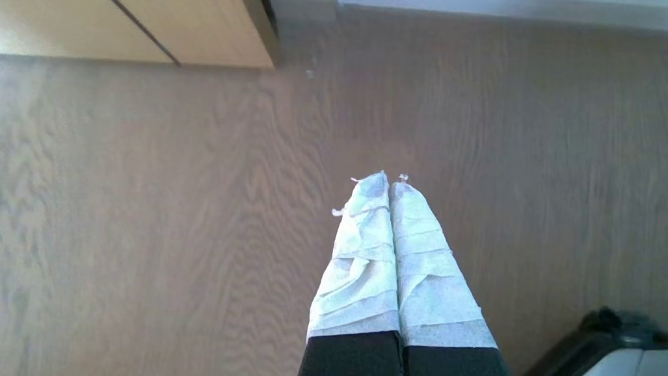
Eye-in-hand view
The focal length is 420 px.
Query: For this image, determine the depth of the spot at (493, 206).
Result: 0.667 m
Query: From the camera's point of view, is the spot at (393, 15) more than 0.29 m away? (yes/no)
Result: Yes
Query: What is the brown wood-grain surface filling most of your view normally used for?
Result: Walking and standing on
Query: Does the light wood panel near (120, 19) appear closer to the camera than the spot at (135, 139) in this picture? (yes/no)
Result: Yes
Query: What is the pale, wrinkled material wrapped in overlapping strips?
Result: White tape
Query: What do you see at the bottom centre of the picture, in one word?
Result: Gripper
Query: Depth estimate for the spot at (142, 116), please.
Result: 0.715 m
